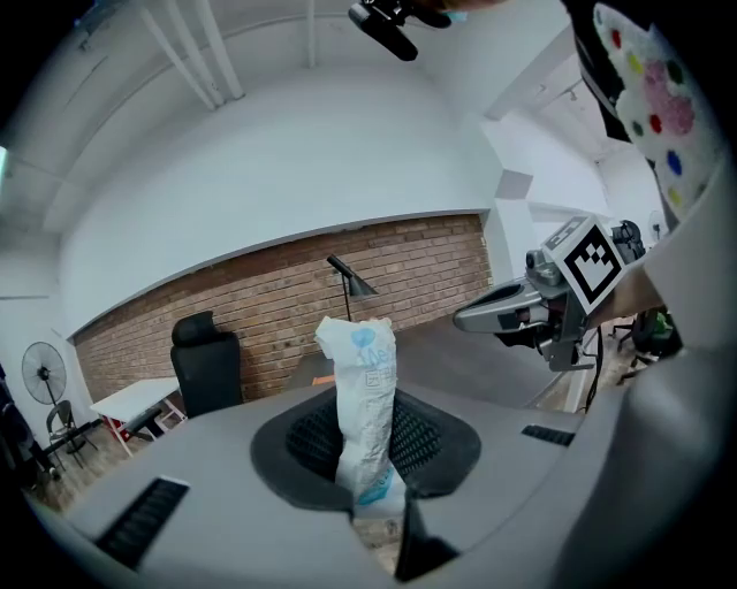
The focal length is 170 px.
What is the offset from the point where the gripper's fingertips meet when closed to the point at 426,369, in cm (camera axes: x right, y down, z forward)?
(20.0, 21.8, 46.4)

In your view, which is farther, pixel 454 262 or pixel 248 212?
pixel 454 262

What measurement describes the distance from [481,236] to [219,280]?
1.901 meters

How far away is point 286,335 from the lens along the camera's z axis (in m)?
0.989

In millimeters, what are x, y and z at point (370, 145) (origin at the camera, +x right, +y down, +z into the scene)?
(13, -939, 900)

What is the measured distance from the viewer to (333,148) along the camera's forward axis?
866 mm

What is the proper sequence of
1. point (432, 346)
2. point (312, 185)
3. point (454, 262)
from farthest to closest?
point (454, 262)
point (312, 185)
point (432, 346)

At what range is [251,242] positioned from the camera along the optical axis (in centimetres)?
81.7

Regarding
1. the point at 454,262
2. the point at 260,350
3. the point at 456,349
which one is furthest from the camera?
the point at 454,262

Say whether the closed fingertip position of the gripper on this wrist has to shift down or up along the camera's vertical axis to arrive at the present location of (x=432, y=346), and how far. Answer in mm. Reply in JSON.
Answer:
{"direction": "down", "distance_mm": 188}

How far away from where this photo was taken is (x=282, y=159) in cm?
82.1

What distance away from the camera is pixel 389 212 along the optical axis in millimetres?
929

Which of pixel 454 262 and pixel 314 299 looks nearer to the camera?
pixel 314 299

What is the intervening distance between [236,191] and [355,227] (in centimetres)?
75.0

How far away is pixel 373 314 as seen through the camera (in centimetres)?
106.8

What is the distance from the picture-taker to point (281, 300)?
98.1 cm

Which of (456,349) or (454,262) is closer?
(456,349)

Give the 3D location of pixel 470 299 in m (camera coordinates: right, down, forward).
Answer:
(0.754, 0.042, 1.175)

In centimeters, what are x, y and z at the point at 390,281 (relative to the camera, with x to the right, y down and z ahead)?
(14.3, -8.0, 108.2)

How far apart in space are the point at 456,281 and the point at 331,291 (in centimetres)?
86.2

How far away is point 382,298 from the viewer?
3.529 ft

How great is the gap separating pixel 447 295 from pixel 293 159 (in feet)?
4.324

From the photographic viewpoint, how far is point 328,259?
856mm

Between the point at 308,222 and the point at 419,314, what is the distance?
87.6 centimetres

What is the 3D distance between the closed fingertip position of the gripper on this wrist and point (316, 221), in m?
0.922

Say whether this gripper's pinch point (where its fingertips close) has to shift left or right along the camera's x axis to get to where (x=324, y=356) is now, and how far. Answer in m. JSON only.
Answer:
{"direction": "left", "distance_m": 0.254}

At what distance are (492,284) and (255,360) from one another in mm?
1797
